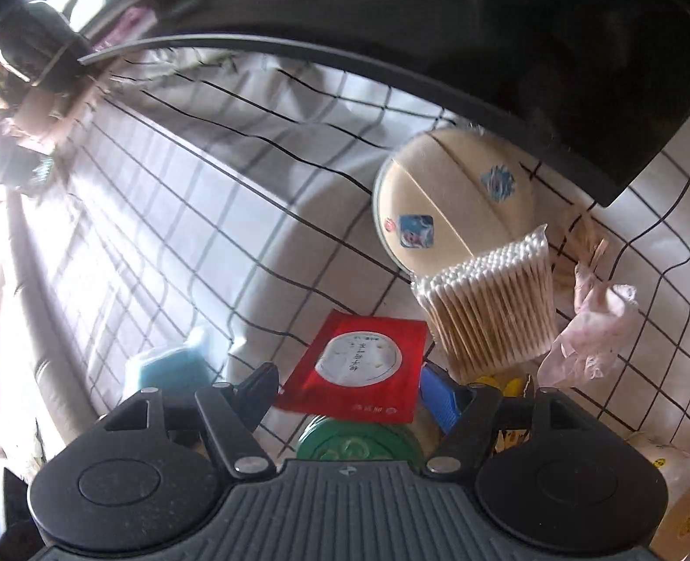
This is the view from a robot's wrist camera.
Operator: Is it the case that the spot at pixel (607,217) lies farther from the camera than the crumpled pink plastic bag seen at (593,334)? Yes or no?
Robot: Yes
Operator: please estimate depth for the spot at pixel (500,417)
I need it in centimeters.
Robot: That's 7.4cm.
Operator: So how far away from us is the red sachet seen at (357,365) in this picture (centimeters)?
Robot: 14.9cm from the camera.
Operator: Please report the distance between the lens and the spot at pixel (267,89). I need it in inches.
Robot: Maybe 10.0in.
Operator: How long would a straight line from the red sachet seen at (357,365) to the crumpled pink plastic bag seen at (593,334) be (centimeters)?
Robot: About 13.3cm apart.
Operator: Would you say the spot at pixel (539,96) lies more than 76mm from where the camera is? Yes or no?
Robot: Yes
